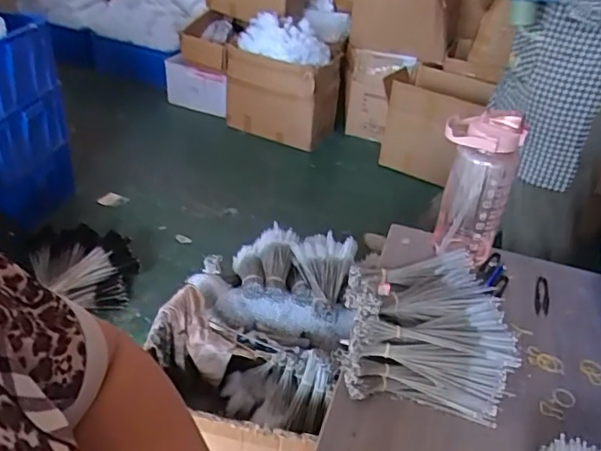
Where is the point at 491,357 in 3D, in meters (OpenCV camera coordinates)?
(0.260, 0.179, 0.760)

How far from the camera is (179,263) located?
208.6 cm

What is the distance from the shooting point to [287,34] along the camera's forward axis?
8.401ft

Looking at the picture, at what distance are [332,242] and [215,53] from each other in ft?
5.689

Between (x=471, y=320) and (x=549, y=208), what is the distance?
1006mm

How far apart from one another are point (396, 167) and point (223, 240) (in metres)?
1.119

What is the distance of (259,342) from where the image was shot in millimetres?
1245

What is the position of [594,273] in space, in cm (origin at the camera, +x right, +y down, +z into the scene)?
(55.6, 9.1, 105.7)

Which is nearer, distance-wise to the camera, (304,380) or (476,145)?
(476,145)

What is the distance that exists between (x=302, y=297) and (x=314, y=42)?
5.388 feet

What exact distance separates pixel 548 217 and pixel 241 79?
5.344 ft

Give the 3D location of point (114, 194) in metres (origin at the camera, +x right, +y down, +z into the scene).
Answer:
(-0.792, -0.130, 2.378)

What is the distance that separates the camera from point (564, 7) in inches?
53.45

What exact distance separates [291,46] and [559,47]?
1.331 metres

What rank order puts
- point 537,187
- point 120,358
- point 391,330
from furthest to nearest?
1. point 537,187
2. point 391,330
3. point 120,358

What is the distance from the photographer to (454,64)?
2.768 metres

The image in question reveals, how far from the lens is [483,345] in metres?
0.773

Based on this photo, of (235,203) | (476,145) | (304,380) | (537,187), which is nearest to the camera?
(476,145)

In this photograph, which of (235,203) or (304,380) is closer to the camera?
(304,380)

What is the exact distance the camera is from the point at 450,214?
106.9cm

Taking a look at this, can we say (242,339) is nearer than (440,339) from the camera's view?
No

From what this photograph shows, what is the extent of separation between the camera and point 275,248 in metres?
1.442

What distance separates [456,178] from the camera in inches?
39.37
